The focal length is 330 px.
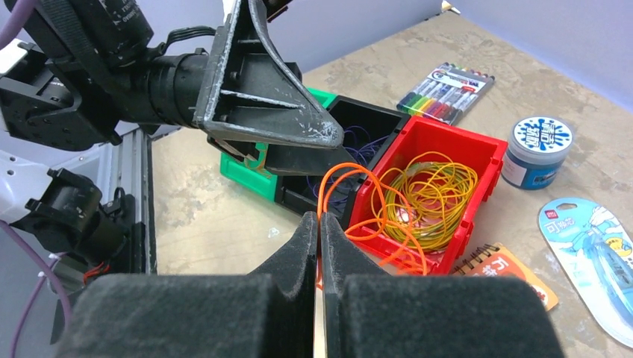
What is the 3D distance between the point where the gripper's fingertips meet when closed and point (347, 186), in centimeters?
32.0

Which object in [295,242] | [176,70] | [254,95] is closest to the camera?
[295,242]

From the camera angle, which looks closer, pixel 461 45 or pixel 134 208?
pixel 134 208

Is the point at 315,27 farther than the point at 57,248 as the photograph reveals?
Yes

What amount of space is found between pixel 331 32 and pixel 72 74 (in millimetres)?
555

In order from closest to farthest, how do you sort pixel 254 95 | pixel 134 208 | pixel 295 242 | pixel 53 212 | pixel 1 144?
pixel 295 242 < pixel 254 95 < pixel 53 212 < pixel 134 208 < pixel 1 144

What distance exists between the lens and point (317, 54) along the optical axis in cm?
71.6

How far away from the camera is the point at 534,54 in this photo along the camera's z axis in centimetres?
55.8

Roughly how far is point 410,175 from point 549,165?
0.158m

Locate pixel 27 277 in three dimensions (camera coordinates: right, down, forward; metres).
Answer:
(-0.470, 0.148, 0.510)

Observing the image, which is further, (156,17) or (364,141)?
(156,17)

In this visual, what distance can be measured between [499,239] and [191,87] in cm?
36.5

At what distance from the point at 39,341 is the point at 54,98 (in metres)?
0.382

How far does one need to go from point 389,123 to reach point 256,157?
0.790 ft

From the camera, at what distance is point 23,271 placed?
518mm

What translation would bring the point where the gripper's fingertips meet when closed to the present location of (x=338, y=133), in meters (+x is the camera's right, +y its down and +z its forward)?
(0.011, -0.045, 0.042)

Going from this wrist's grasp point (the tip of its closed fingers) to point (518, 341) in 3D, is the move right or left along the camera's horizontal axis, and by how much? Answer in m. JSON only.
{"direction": "right", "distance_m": 0.020}

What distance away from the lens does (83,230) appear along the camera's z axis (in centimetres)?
42.2

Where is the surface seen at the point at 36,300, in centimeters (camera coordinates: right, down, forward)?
(-42.7, 17.4, 47.8)

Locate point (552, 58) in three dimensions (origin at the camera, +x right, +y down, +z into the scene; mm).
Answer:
(383, -210, 534)

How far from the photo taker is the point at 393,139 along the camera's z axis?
0.409 meters

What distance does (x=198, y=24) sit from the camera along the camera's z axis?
598 mm

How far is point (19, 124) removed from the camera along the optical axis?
26.1cm

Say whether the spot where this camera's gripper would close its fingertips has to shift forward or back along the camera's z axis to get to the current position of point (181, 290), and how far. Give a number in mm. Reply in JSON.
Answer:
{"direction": "back", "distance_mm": 116}

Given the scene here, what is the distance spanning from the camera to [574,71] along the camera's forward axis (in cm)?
50.9

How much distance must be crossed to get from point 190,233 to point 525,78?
0.594m

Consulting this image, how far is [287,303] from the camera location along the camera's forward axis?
0.140 ft
